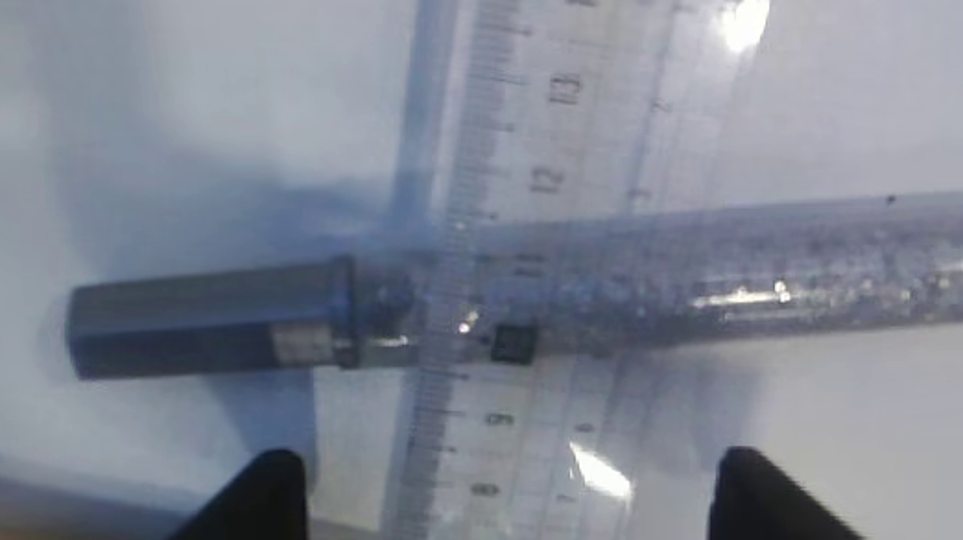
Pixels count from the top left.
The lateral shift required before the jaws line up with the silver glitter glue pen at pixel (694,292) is 2.2 cm to the right.
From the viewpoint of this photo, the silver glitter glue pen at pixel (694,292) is 10.9 cm away.
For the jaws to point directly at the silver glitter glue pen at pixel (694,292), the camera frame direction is up.
